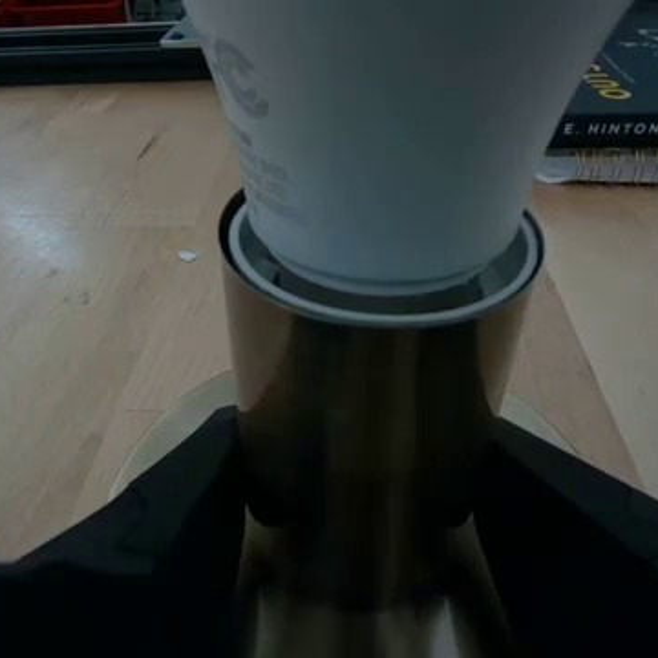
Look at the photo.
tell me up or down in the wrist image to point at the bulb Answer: up
